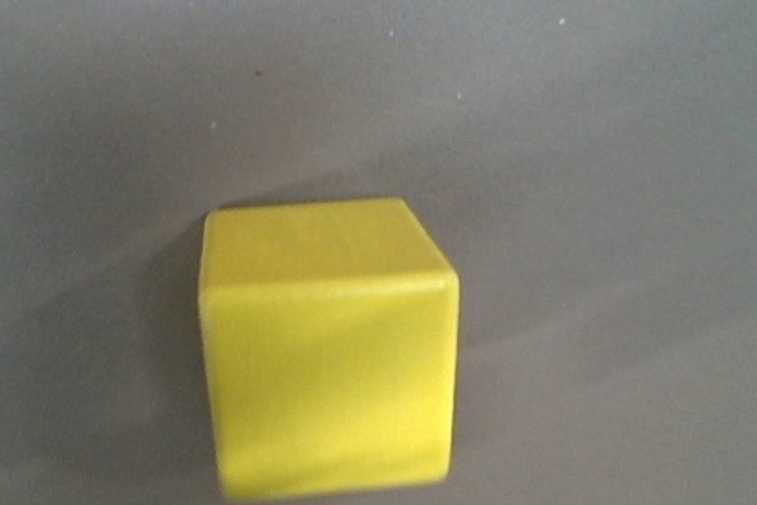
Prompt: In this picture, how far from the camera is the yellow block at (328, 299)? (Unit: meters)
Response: 0.14 m

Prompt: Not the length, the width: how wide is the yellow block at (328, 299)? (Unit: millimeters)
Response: 52 mm

